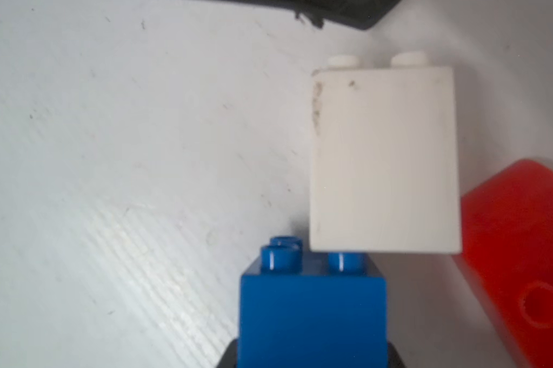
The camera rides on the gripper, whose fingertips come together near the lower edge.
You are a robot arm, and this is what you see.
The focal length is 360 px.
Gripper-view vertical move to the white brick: Up
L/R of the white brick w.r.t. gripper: Right
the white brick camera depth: 3 inches
